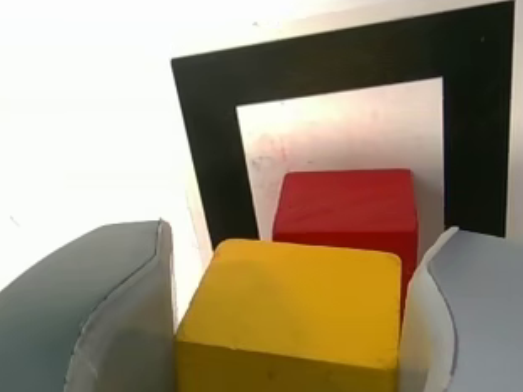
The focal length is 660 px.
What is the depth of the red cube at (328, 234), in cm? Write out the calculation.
Physical size: about 3.8 cm
Edge pixels: (273, 234), (417, 234)
Size in pixels = 417 - 273 = 144 px
Distance = focal length * physical size / size in pixels = 660 * 3.8 / 144 = 17.4 cm
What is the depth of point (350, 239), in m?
0.181
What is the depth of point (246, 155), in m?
0.218
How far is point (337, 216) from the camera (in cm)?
18.7
